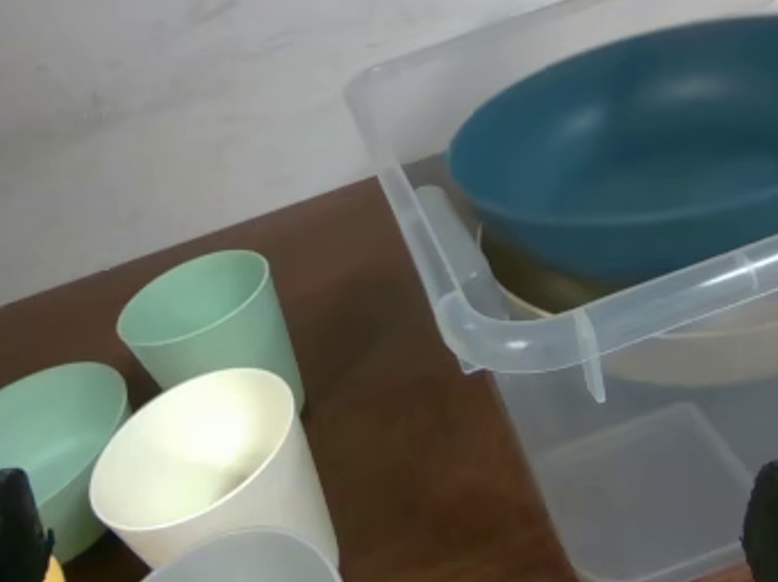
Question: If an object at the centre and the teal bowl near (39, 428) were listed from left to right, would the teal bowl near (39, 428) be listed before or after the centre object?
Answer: before

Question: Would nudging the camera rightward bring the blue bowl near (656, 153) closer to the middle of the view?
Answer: yes

